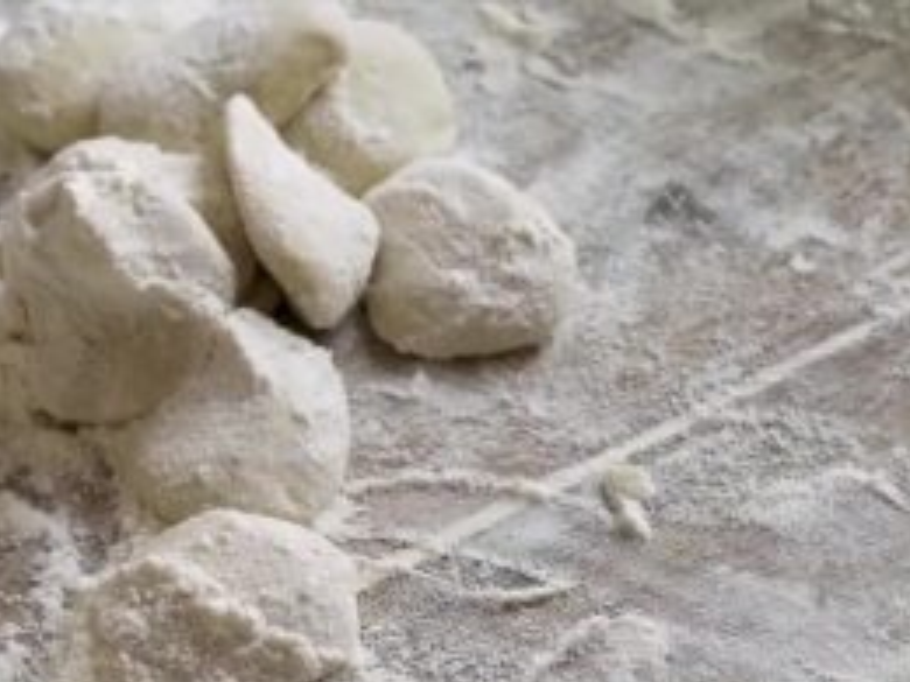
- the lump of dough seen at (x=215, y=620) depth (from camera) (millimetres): 670
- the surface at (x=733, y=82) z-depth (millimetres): 765
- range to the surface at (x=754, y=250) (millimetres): 733
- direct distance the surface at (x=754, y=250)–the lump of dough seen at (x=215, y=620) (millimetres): 138
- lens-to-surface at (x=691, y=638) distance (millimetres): 678
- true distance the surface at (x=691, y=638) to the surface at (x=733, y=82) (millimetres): 146
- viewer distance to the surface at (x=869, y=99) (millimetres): 759
